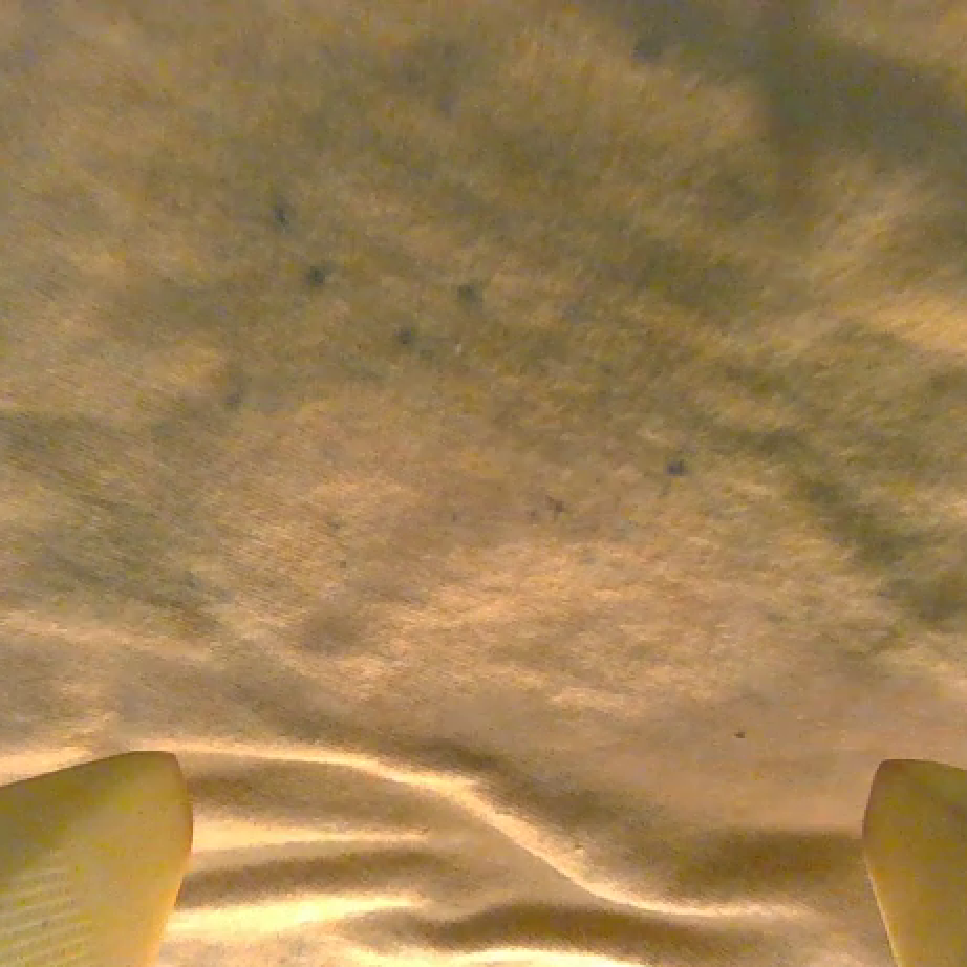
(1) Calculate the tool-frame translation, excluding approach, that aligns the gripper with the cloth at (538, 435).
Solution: right by 0.1 centimeters, then up by 3.7 centimeters
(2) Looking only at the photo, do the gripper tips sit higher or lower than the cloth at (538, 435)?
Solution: lower
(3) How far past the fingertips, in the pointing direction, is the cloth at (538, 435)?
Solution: 2.0 centimeters
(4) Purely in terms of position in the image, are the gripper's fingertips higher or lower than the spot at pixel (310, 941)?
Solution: higher
